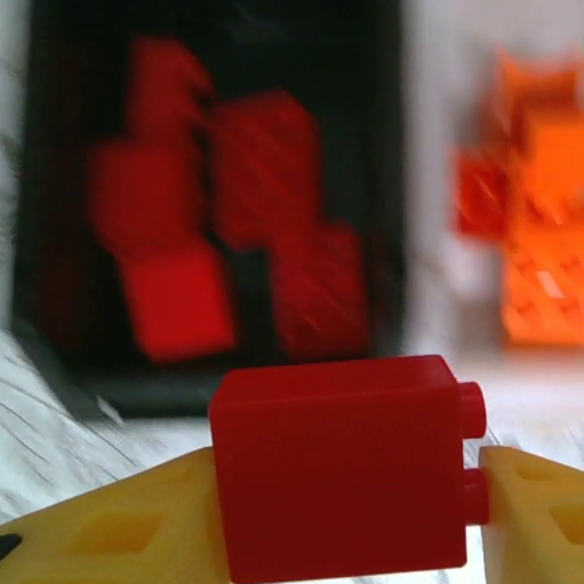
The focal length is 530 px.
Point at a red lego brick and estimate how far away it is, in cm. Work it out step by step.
Pixel: (336, 462)
Opposite edges: (217, 479), (462, 459)
Span in pixels = sqrt((462 - 217)**2 + (479 - 459)**2) = 246 px
True span ~ 3.7 cm
Distance = focal length * true span / span in pixels = 530 * 3.7 / 246 = 8.0 cm
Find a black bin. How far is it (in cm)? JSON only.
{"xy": [247, 21], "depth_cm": 22.7}
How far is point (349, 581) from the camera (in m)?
0.221
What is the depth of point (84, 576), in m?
0.058
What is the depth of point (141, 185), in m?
0.197
